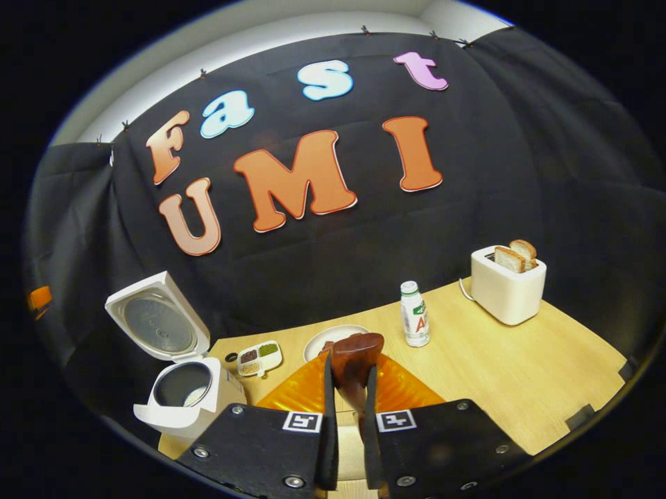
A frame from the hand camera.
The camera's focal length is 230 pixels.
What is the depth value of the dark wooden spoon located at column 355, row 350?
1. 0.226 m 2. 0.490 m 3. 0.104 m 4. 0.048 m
3
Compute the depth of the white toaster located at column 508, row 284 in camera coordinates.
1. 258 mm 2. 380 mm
2
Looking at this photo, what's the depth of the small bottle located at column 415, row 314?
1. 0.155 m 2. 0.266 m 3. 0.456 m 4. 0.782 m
3
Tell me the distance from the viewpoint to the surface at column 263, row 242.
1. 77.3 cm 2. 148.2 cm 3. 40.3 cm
1
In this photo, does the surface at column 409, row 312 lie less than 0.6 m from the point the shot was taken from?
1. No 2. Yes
2
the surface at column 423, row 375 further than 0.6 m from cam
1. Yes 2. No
2
